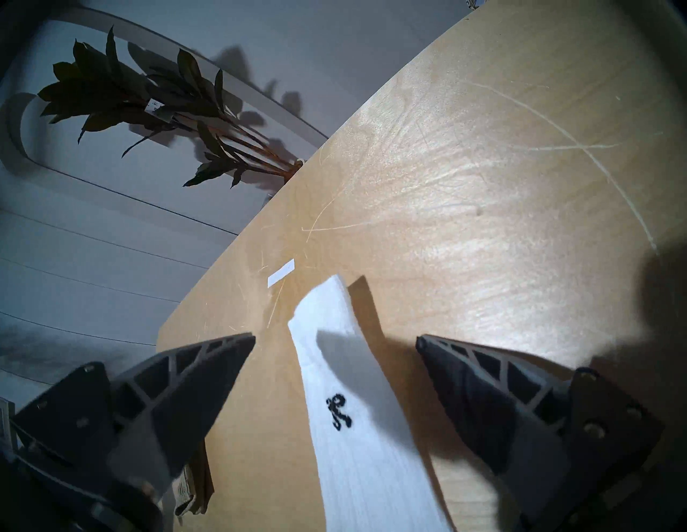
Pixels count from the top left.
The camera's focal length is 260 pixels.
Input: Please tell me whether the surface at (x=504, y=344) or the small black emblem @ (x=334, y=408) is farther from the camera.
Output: the small black emblem @ (x=334, y=408)
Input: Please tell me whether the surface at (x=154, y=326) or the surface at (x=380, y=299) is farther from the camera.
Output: the surface at (x=154, y=326)
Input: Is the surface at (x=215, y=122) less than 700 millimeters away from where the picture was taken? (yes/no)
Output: no
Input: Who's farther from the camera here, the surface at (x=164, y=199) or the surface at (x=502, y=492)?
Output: the surface at (x=164, y=199)
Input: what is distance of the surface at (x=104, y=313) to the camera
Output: 1737 millimeters
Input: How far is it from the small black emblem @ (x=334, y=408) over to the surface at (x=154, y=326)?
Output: 2428 millimeters
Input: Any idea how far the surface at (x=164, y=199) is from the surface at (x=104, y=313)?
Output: 1002 millimeters
